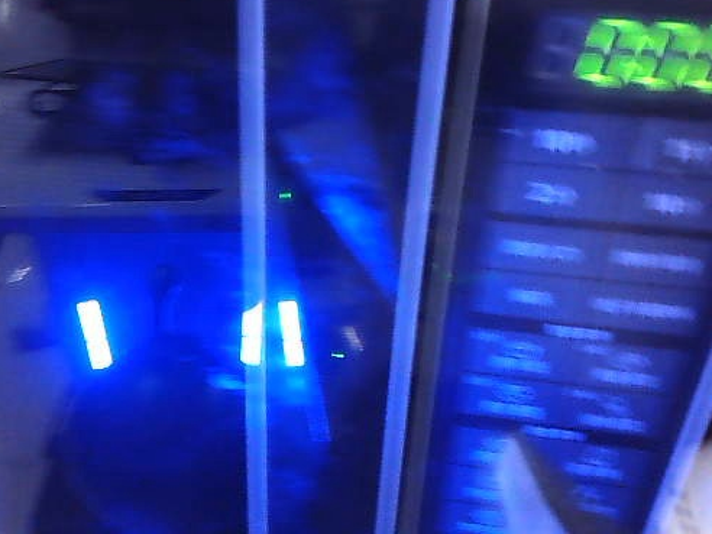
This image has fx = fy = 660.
How much should the end effector move right or left, up or down, and forward or back to get to the green display?
=> Right: 8.7 centimetres; up: 2.9 centimetres; forward: 8.1 centimetres
I want to know the distance between the gripper fingertips and the handle.
=> 6.1 centimetres
